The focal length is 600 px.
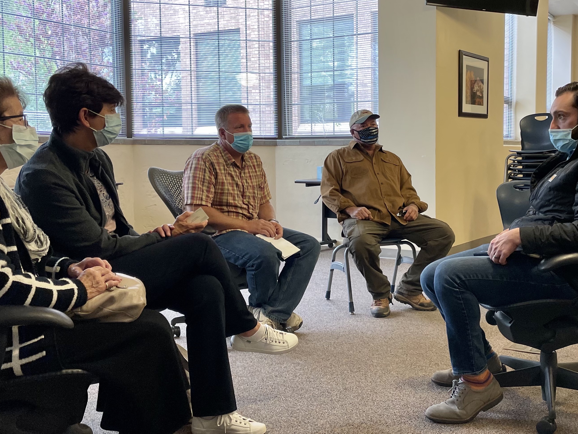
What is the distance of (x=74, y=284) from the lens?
1.41 meters

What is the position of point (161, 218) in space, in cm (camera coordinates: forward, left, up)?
(578, 123, -2)

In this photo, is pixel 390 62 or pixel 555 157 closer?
pixel 555 157

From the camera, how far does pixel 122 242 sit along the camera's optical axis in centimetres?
188

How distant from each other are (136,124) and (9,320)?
4850 mm

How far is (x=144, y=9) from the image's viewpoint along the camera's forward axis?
18.8ft

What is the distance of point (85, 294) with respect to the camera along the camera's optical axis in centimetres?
141

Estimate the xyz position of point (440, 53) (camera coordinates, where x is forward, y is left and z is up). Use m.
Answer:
(4.69, -1.19, 1.29)

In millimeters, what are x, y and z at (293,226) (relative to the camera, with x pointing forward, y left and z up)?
(6055, -45, -98)

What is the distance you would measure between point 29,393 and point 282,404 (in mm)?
1027

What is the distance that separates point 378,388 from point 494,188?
3983 millimetres

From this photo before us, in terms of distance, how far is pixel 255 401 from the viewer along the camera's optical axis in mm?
2142

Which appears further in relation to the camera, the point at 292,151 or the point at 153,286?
the point at 292,151

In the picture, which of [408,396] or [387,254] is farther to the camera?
[387,254]

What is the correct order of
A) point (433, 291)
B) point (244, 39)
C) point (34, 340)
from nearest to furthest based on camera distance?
point (34, 340)
point (433, 291)
point (244, 39)

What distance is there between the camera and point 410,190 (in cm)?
366

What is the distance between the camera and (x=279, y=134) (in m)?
6.13

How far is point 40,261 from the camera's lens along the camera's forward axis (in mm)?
1685

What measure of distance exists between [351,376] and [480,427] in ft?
1.98

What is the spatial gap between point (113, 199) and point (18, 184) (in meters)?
0.35

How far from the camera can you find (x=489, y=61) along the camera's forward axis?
17.6 feet

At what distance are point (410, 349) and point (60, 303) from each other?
1748mm

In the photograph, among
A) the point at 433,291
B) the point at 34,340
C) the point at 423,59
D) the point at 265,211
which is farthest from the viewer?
the point at 423,59
